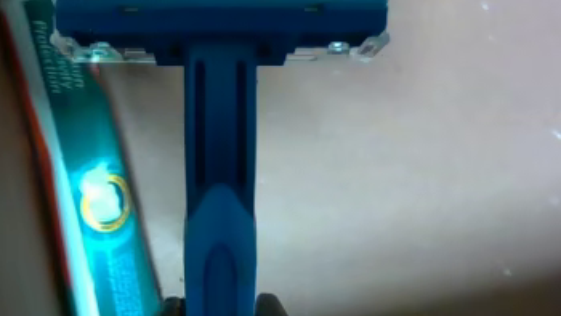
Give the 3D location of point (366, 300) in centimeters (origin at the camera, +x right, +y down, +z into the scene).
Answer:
(2.9, 4.9, 18.7)

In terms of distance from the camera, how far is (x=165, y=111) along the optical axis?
15.2 cm

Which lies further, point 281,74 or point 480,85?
point 480,85

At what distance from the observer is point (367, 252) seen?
183 millimetres

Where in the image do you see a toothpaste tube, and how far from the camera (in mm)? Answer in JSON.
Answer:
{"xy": [82, 218], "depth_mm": 132}

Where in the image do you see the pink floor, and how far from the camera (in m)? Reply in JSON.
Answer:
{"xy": [457, 138], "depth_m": 0.183}

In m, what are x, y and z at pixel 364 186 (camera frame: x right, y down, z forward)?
(0.027, 0.009, 0.177)

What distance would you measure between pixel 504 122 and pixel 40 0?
151 millimetres

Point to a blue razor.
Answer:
(218, 105)

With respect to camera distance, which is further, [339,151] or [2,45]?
[339,151]

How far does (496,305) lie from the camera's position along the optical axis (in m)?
0.20

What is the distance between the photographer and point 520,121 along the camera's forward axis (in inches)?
7.40

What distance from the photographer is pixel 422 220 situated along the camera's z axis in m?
0.19

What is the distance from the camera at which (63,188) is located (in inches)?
5.08

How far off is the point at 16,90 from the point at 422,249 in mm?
140

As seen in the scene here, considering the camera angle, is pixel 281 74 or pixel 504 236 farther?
pixel 504 236

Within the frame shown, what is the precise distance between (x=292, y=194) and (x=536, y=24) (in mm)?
98

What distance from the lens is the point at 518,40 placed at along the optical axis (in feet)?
0.59

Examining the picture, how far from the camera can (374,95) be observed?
171mm

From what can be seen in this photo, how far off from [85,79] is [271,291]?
0.304 ft
